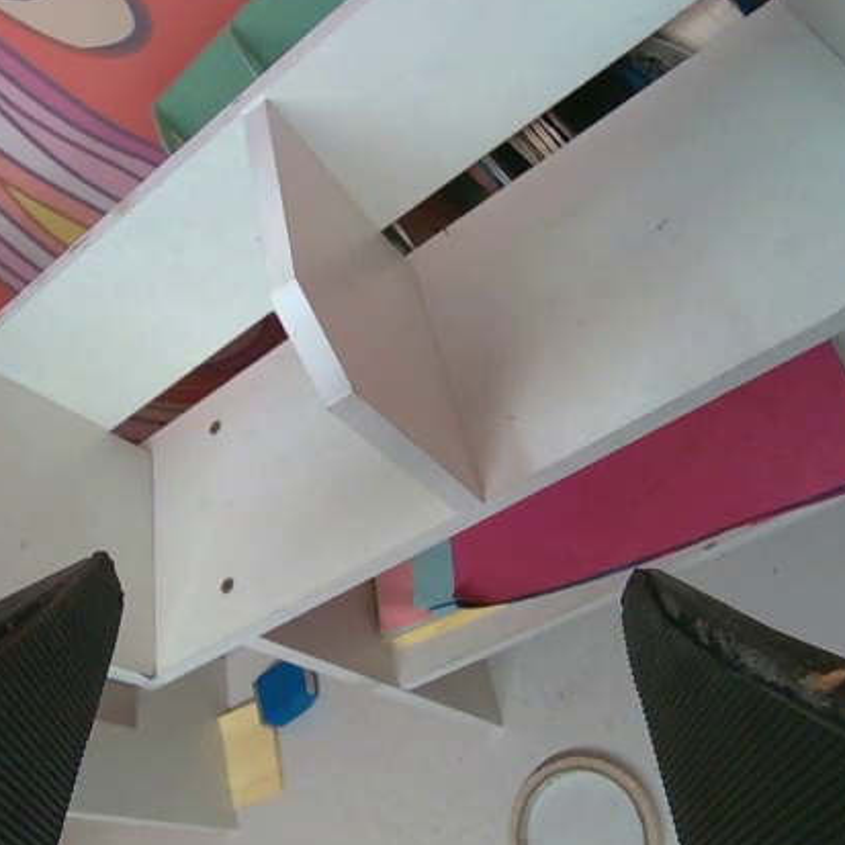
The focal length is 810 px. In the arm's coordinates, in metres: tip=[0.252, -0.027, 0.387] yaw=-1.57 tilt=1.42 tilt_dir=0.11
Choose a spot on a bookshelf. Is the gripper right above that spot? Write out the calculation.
Bookshelf: at (782, 197)
Spot straight below the gripper: (635, 723)
Error right in the picture ≈ 0.080 m
Error up in the picture ≈ 0.170 m
Picture right, in the arm's axes = (cos(yaw), sin(yaw)) = (cos(-1.57), sin(-1.57)) = (0.001, -1.000)
Picture up, in the arm's axes = (-sin(yaw), cos(yaw)) = (1.000, 0.001)
Move = error right × picture right + error up × picture up = 0.080 × (0.001, -1.000) + 0.170 × (1.000, 0.001) = (0.170, -0.080) m
New position = tip + move = (0.252, -0.027) + (0.170, -0.080) = (0.422, -0.107) m
Length of the move = √(0.170² + (-0.080)²) = 0.188 m
Lined up (within 0.02 m)? 0.188 ≥ 0.02, so no
